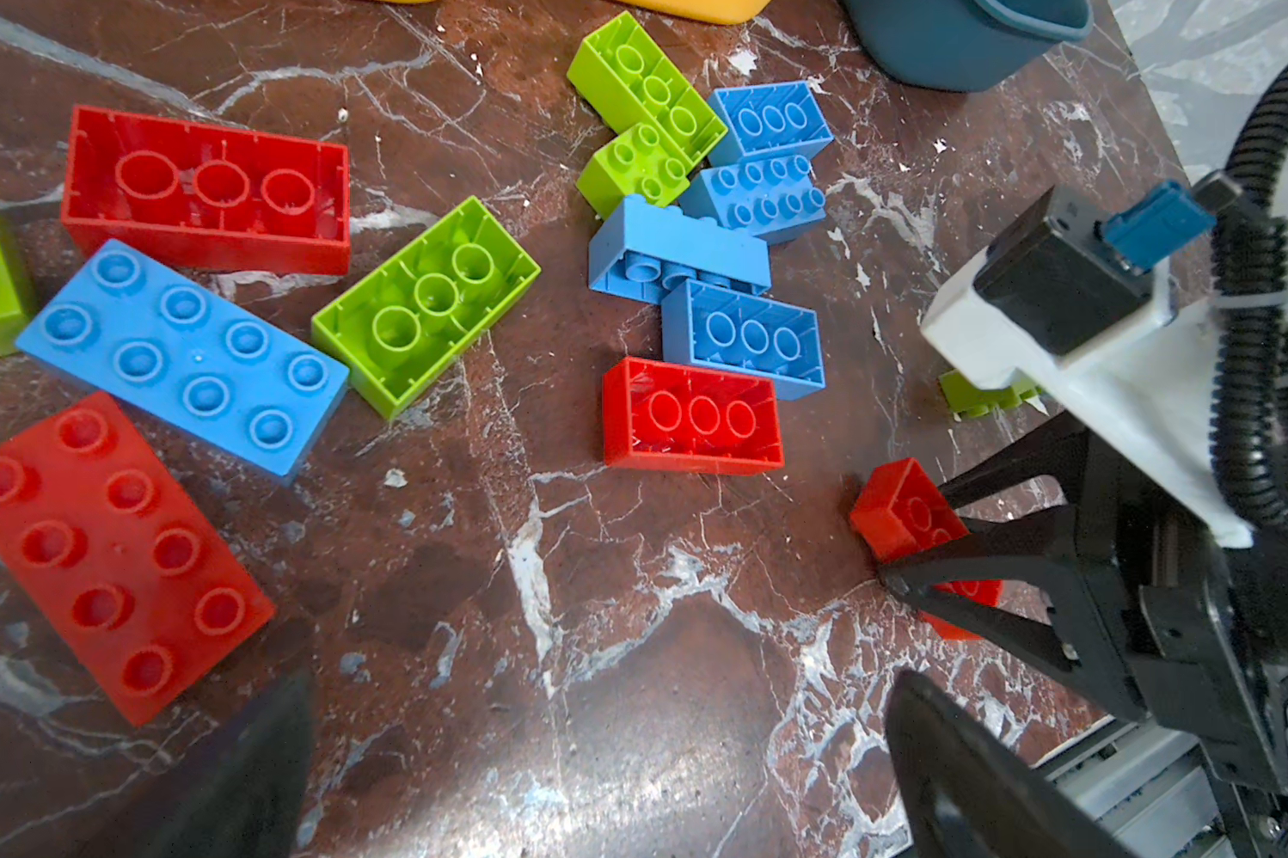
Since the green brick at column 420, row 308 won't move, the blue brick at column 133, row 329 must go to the right in the image to meet it.
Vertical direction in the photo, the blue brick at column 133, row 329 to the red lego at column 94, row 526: down.
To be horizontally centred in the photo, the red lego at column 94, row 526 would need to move right.
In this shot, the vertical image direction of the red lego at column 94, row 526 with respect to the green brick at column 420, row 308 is down.
